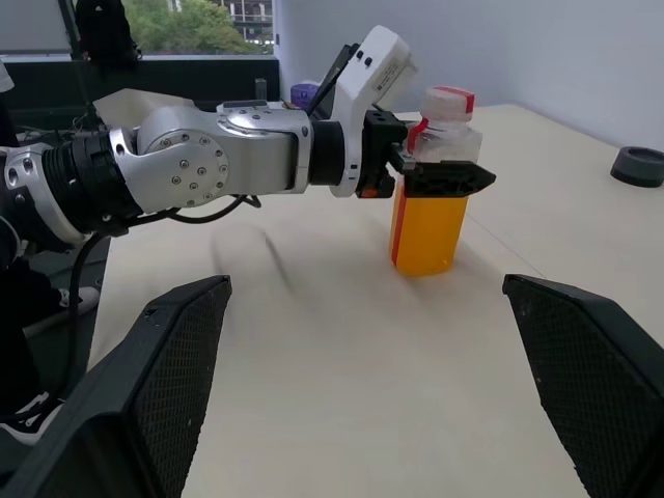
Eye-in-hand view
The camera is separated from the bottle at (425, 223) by 33.9 centimeters.
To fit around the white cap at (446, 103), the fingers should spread 3.5 centimeters.
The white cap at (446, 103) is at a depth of 28.8 centimeters.
